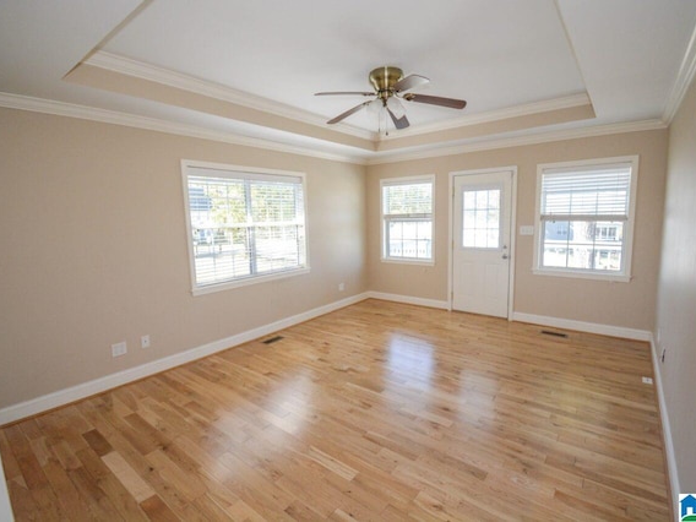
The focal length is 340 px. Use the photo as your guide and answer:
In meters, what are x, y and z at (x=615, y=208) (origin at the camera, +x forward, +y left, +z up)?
(3.94, -3.18, 0.62)

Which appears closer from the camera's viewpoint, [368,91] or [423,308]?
[368,91]

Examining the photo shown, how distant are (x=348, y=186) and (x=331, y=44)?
10.8 feet

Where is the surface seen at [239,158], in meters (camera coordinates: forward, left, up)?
(4.13, 1.28, 1.22)

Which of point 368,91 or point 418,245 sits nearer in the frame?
point 368,91

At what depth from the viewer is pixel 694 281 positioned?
5.92 ft

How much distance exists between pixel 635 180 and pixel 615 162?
0.97 feet

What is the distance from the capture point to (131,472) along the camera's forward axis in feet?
7.25

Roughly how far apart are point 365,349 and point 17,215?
333 cm

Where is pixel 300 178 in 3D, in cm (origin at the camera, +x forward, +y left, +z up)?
(491, 66, 118)

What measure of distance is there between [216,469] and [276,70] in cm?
300

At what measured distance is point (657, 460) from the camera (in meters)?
2.08

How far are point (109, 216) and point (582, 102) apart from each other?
484 cm

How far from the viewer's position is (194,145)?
3.72 m

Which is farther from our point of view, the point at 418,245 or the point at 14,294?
the point at 418,245

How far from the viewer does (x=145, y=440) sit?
251cm

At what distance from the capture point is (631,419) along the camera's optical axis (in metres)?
2.49

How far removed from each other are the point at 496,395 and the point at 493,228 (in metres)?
2.69

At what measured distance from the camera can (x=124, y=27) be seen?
2.21 meters

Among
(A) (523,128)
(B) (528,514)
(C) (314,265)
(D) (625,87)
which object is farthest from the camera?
(C) (314,265)

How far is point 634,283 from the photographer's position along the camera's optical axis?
12.8ft

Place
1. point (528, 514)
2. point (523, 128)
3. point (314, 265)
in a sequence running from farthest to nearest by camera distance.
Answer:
point (314, 265)
point (523, 128)
point (528, 514)

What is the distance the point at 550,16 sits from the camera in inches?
82.8
